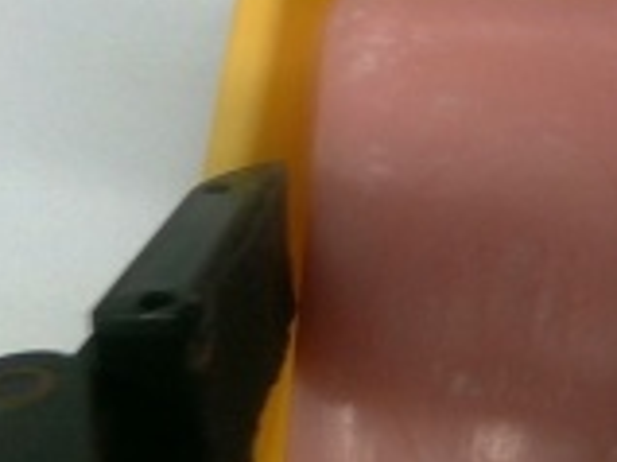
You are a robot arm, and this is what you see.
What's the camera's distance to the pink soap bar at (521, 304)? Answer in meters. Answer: around 0.076 m
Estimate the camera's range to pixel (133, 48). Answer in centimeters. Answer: around 14.8 cm
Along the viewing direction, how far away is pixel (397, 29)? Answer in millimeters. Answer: around 78 mm
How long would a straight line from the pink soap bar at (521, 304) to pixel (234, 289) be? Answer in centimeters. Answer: around 2.6 cm
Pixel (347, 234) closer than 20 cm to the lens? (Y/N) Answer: Y
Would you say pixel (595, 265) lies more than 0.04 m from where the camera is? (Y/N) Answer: Y
